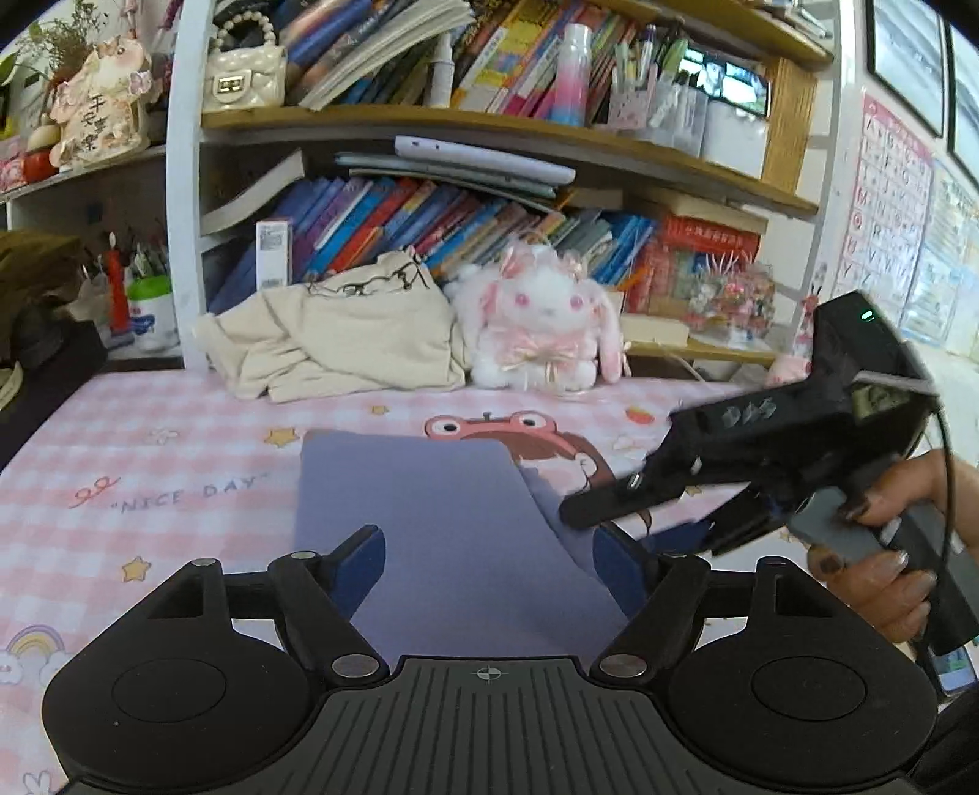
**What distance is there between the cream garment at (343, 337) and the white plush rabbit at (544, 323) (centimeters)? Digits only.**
23.5

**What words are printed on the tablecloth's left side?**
"NICE DAY"

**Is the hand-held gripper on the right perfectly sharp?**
No, the hand-held gripper on the right looks somewhat blurred.

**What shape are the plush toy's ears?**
The plush toy's ears are long and floppy.

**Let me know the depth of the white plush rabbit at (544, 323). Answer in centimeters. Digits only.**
50.9

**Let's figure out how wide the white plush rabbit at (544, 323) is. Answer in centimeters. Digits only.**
18.8

